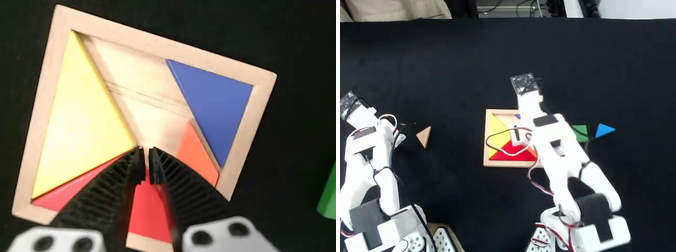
From the lens, the point at column 119, row 31 is about twelve centimetres away.
The distance from the camera to the point at column 271, row 25 is thirteen centimetres.
The square wooden tray seen at column 157, row 44 sits twelve centimetres from the camera.
In this image, the depth of the red triangle seen at column 58, row 194 is roughly fourteen centimetres.
The straight-line distance between the red triangle seen at column 58, row 194 and the large yellow triangle seen at column 79, row 116 is five centimetres.
